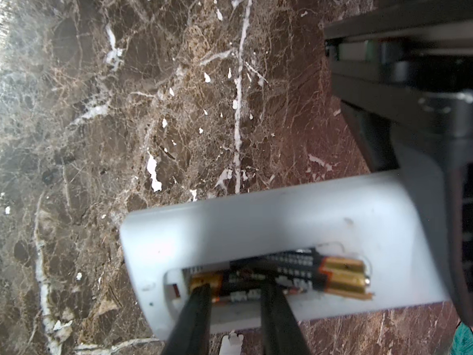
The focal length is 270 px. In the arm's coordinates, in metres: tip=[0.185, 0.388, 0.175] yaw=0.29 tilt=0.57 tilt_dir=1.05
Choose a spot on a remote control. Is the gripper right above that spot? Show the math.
Remote control: pixel (268, 226)
Where the gripper would land: (230, 301)
Error right in the image ≈ 0.009 m
Error up in the image ≈ 0.027 m
Image right, in the arm's axes = (cos(yaw), sin(yaw)) = (cos(0.29), sin(0.29)) = (0.958, 0.286)
Image up, in the arm's axes = (-sin(yaw), cos(yaw)) = (-0.286, 0.958)
Move = error right * image right + error up * image up = 0.009 * (0.958, 0.286) + 0.027 * (-0.286, 0.958) = (0.001, 0.028) m
Goal = tip + move = (0.185, 0.388) + (0.001, 0.028) = (0.186, 0.416) m
Length of the move = sqrt(0.001^2 + 0.028^2) = 0.028 m
Lined up (within 0.02 m)? 0.028 >= 0.02, so no
